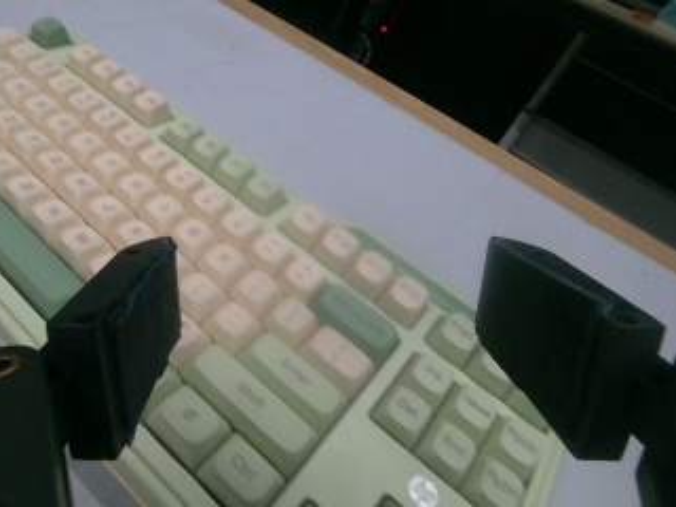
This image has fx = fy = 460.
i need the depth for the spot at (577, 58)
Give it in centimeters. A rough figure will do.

around 142 centimeters

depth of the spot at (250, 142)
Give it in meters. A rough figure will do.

around 0.32 meters

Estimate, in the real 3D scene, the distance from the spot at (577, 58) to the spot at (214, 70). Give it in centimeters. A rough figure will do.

around 139 centimeters

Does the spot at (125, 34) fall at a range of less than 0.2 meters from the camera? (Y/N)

N

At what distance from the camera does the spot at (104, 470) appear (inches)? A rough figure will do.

around 6 inches

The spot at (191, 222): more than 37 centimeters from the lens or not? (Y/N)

N

